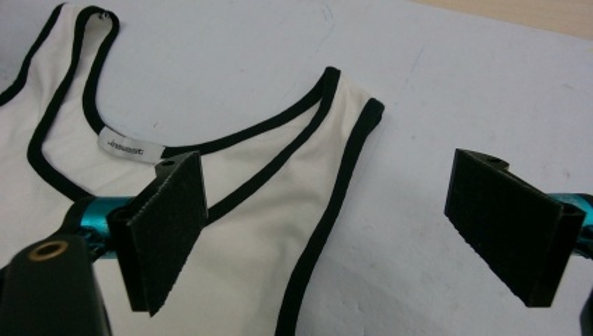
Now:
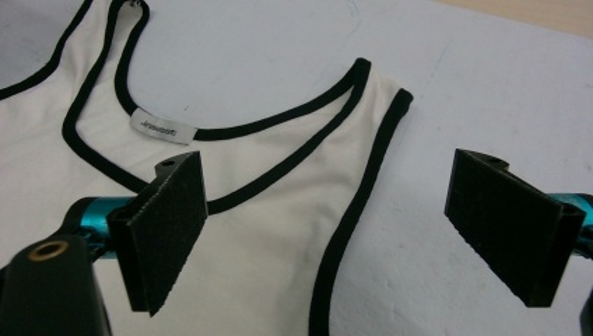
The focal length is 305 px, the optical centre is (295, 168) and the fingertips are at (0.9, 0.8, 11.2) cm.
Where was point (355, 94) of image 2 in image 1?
[324, 106]
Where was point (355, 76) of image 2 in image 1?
[324, 86]
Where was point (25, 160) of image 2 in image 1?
out of view
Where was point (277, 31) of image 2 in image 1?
[249, 39]
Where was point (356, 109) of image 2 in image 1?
[325, 122]
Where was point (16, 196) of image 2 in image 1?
out of view
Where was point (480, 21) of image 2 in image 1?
[457, 21]
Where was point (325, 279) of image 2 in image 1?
[290, 305]
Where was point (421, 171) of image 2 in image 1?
[394, 184]
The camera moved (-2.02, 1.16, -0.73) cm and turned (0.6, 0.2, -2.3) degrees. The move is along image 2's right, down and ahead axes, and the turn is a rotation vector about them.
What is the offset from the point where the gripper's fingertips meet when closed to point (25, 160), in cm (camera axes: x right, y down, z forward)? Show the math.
Match in image 1: out of view, so can't triangulate
Estimated depth ≈ 21.6 cm
Right of the camera ≈ -19.3 cm
Down from the camera ≈ -0.6 cm
Offset = (right, down, depth) - fingertips = (-19.3, -0.6, 21.6) - (0.9, 0.8, 11.2) = (-20.2, -1.4, 10.4) cm
Between the fingers? no
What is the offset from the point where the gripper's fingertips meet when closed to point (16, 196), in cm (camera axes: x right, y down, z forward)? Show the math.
Match in image 1: out of view, so can't triangulate
Estimated depth ≈ 20.2 cm
Right of the camera ≈ -18.7 cm
Down from the camera ≈ 1.9 cm
Offset = (right, down, depth) - fingertips = (-18.7, 1.9, 20.2) - (0.9, 0.8, 11.2) = (-19.6, 1.1, 9.0) cm
Between the fingers? no
